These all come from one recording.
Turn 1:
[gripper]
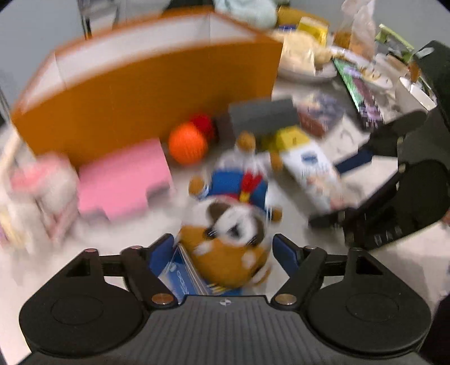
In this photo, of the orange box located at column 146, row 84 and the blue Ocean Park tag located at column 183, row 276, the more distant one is the orange box.
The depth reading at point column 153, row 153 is 8.2 inches.
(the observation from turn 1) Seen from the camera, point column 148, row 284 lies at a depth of 2.7 inches.
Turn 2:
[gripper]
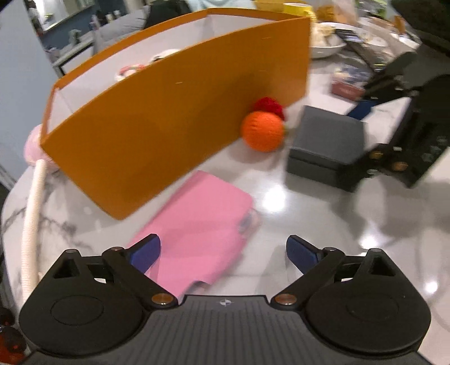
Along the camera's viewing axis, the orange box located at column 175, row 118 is 6.3 inches out.
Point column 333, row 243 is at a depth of 6.0 inches.
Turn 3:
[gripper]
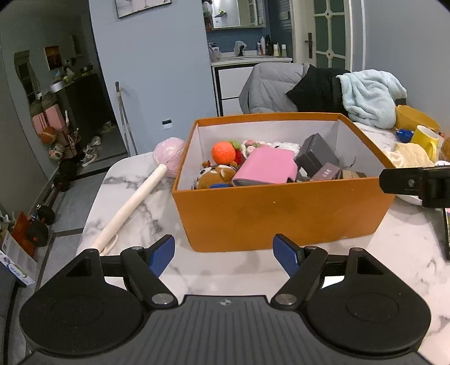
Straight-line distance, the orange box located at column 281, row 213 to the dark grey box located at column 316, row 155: 5.2 inches.
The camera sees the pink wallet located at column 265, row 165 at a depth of 11.4 inches.
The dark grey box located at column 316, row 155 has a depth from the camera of 11.9 inches.
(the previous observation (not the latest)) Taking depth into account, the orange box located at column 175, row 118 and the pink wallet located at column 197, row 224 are 3.4 inches apart.
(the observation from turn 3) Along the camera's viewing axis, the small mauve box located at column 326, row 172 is 10.3 inches out.
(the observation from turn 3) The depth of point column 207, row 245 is 11.0 inches.
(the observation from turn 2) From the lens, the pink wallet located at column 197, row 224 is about 6.0 inches away.
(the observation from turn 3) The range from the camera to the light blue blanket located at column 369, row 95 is 21.9 inches.
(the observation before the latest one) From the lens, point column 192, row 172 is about 8.4 inches away.
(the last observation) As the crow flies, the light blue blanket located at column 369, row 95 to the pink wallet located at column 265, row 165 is 23.6 inches.
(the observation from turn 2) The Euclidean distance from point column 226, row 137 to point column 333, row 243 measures 5.7 inches.
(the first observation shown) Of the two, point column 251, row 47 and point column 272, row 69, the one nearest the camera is point column 251, row 47.
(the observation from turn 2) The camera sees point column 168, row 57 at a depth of 4.8 inches.
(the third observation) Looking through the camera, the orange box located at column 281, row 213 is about 9.2 inches away.
